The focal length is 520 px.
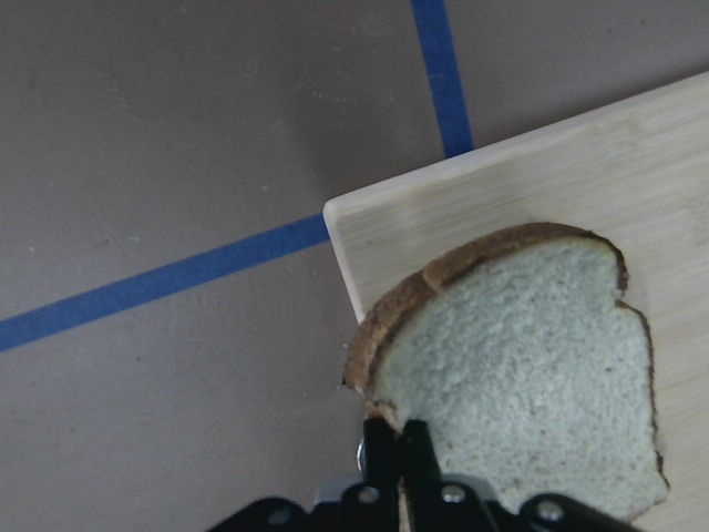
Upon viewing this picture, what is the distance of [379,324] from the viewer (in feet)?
0.512

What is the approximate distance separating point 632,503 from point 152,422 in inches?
6.95

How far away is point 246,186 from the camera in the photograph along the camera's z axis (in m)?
0.162

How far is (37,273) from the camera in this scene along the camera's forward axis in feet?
0.529

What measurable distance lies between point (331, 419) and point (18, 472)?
114 millimetres

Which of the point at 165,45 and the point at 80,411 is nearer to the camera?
the point at 165,45

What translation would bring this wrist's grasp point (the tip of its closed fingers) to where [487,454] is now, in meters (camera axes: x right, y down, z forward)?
(0.030, 0.003, 0.006)

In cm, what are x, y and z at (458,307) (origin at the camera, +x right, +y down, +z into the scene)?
(3.0, 1.2, 15.3)

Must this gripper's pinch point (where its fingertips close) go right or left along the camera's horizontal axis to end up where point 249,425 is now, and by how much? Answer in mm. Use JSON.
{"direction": "left", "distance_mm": 52}

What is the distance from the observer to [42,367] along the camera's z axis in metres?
0.172

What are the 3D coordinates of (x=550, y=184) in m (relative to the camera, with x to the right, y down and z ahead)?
(0.061, -0.026, 0.164)

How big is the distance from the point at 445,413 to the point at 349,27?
0.393ft

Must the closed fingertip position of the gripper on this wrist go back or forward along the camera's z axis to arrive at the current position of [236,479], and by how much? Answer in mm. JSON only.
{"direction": "forward", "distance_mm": 40}

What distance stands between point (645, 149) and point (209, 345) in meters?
0.158

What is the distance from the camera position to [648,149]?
165mm

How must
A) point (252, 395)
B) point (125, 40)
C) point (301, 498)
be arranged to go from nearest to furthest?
point (125, 40) → point (252, 395) → point (301, 498)

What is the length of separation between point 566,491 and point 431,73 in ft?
0.483

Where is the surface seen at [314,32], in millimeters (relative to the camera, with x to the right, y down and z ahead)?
(-12, -68, 150)

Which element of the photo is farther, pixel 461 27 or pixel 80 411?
pixel 80 411

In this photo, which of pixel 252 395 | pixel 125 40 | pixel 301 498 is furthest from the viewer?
pixel 301 498

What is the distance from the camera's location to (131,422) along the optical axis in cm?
18.4

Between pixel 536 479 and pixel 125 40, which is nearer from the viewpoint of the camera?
pixel 125 40

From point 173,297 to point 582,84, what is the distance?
15.1cm

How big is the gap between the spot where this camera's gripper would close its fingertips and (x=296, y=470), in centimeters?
6.0

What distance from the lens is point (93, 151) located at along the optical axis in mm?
152

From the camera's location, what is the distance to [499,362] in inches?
6.28

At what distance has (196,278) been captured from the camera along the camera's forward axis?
0.170m
